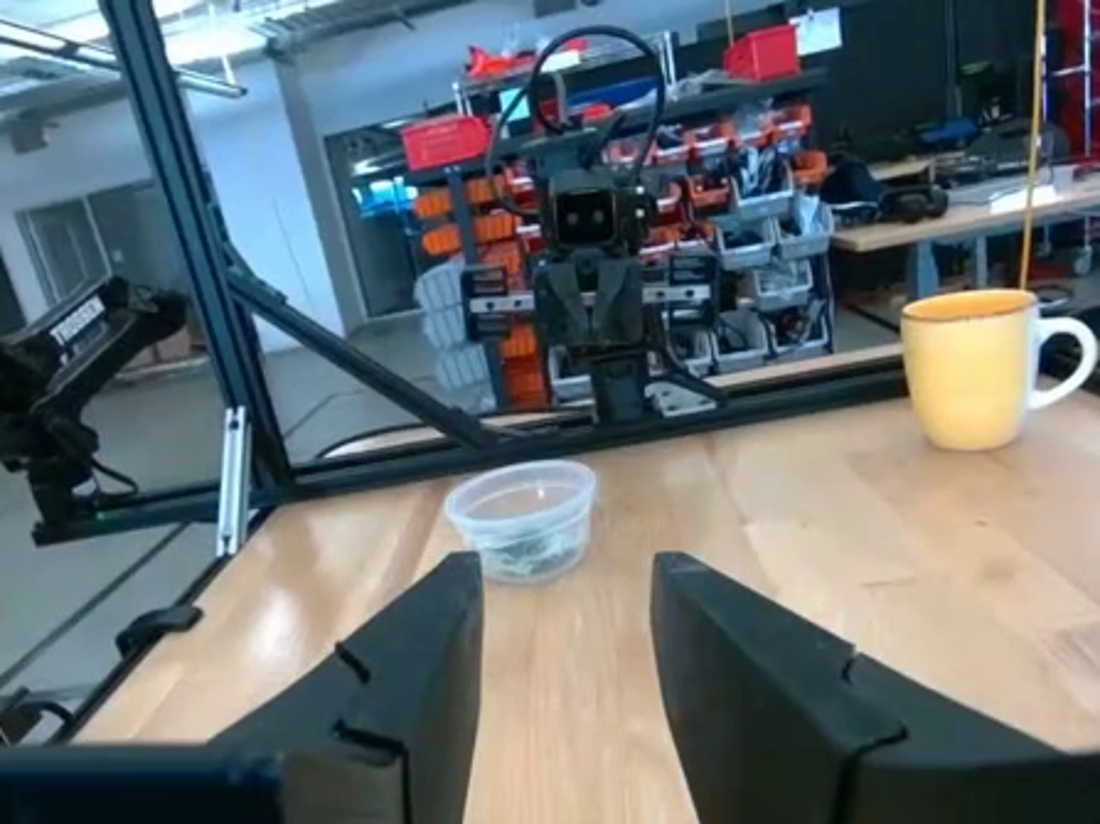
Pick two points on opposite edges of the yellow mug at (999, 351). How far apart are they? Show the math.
Actual size ≈ 11.1 cm
Edge pixels: (999, 291), (999, 446)
Size in pixels = 446 − 291 = 155 px
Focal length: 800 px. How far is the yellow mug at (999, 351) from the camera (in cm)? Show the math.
Depth = focal length × actual size ÷ size in pixels = 800 × 11.1 ÷ 155 = 57.3 cm
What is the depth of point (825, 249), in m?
2.065
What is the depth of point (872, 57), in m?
3.599
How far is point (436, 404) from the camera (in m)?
0.764
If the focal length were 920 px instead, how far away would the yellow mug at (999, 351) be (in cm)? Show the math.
Depth = focal length × actual size ÷ size in pixels = 920 × 11.1 ÷ 155 = 65.9 cm
